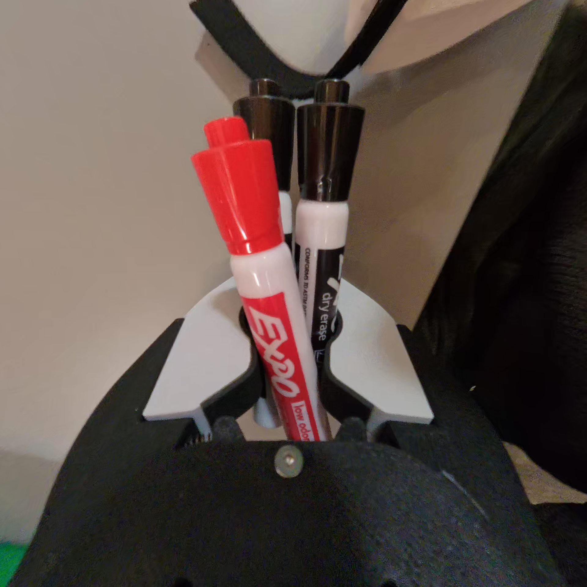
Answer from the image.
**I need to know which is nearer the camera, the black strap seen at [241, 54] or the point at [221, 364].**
the point at [221, 364]

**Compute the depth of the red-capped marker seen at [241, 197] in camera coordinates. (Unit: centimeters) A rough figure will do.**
5 centimeters

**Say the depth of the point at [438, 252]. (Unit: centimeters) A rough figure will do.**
16 centimeters

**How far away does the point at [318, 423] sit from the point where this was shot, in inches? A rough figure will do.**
4 inches

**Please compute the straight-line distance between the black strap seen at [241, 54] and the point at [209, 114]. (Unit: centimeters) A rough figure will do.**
3 centimeters

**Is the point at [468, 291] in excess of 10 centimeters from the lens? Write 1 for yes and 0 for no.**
1

